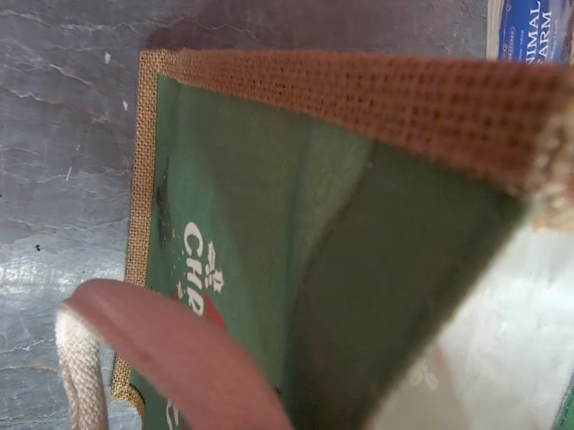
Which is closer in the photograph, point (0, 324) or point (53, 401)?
point (0, 324)

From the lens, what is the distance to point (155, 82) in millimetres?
226

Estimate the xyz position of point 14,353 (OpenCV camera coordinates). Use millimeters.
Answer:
(-197, 93, 256)

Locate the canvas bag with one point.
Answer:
(252, 220)

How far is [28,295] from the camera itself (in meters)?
0.248

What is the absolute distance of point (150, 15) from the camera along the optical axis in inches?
9.04

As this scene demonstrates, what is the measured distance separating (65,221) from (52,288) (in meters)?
0.048

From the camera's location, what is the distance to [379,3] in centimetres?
29.1

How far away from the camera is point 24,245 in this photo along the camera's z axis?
23.9 centimetres

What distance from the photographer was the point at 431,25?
31.9 centimetres

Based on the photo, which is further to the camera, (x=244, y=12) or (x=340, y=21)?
(x=340, y=21)

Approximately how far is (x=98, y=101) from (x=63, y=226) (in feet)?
0.280

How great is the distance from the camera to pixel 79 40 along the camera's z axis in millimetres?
218

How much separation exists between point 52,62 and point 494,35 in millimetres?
382

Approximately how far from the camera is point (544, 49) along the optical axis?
369 millimetres

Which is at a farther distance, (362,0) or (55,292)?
(362,0)

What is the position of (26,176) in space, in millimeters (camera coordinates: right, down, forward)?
(-169, -24, 228)

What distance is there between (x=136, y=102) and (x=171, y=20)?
0.189 feet
